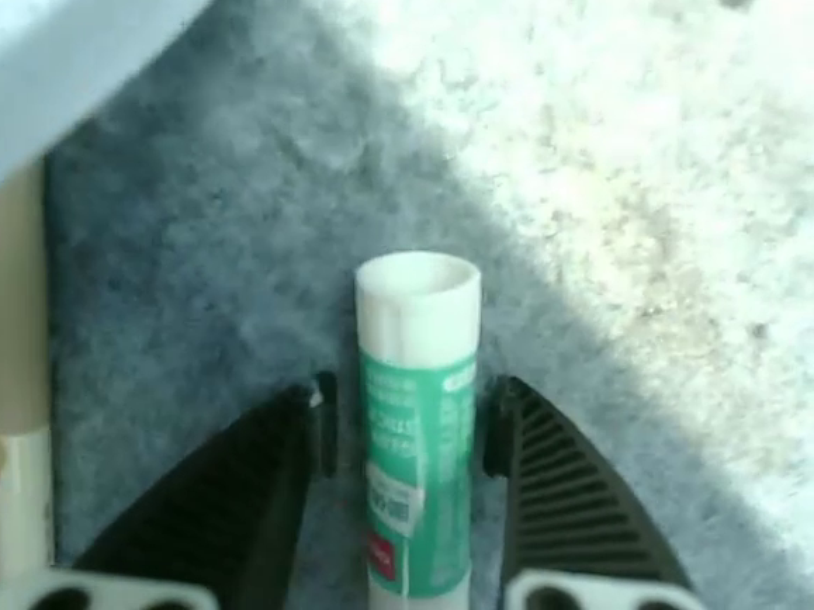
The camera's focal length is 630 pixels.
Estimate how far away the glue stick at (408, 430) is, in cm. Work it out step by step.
Physical span ≈ 1.8 cm
Endpoints: (367, 430), (473, 430)
Span in the image = 473 - 367 = 106 px
Distance from the camera = focal length · physical span / span in the image = 630 · 1.8 / 106 = 10.7 cm
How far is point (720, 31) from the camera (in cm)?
9.9
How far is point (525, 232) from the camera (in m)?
0.11
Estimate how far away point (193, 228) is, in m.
0.11
